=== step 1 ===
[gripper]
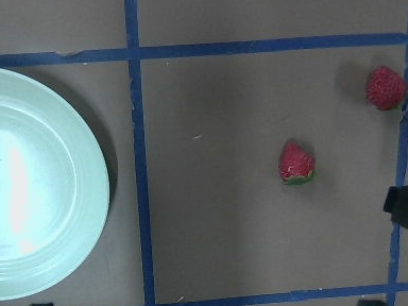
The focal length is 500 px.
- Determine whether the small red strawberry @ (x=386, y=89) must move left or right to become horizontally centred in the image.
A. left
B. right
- A
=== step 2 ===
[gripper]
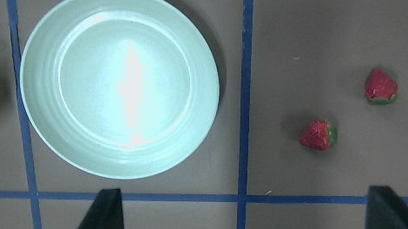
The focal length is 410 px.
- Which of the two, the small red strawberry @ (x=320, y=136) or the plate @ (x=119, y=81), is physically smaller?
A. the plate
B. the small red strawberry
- B
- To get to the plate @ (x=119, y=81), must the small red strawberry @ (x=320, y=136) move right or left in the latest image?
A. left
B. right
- A
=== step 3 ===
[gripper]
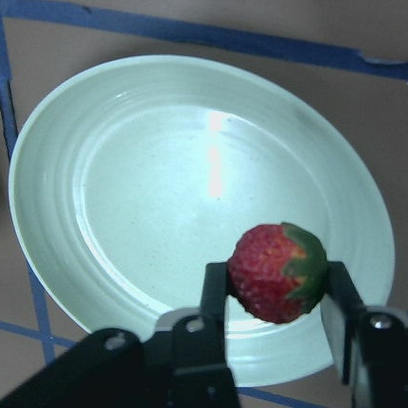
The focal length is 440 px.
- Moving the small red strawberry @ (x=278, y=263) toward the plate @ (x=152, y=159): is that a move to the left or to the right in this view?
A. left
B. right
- A
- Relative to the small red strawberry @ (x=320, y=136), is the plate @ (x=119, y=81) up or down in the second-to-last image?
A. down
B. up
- B
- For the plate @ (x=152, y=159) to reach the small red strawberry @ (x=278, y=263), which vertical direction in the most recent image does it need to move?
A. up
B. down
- B
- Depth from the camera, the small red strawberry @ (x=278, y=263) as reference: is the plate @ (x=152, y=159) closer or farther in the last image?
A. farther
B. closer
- A
